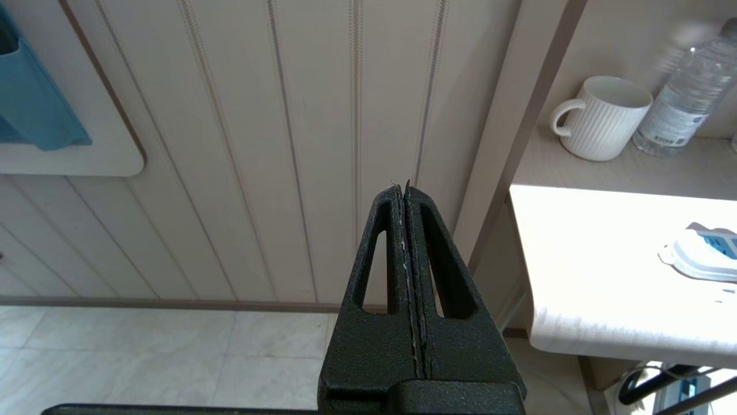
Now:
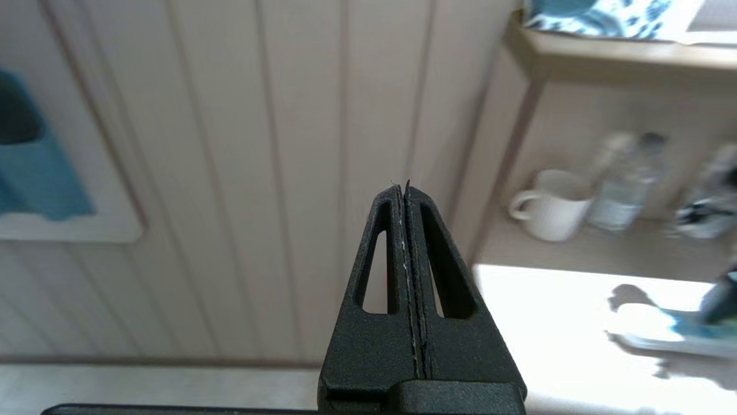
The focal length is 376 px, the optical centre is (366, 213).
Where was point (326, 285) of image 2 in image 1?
[341, 222]
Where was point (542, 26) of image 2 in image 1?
out of view
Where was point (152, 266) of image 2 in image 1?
[157, 202]
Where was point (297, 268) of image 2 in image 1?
[309, 204]
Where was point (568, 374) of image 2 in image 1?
[619, 300]
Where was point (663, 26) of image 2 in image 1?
out of view
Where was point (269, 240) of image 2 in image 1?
[278, 171]
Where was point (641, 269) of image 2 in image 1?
[705, 189]
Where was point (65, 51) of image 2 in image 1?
out of view
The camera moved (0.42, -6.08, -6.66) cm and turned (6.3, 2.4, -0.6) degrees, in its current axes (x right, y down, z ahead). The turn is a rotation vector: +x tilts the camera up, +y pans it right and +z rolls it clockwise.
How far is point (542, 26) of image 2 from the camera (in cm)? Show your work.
Same point in image 1: out of view, so can't triangulate
Depth by eye ≈ 47.5 cm
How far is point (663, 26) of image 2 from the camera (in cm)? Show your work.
Same point in image 1: out of view, so can't triangulate
Depth by eye ≈ 46.3 cm
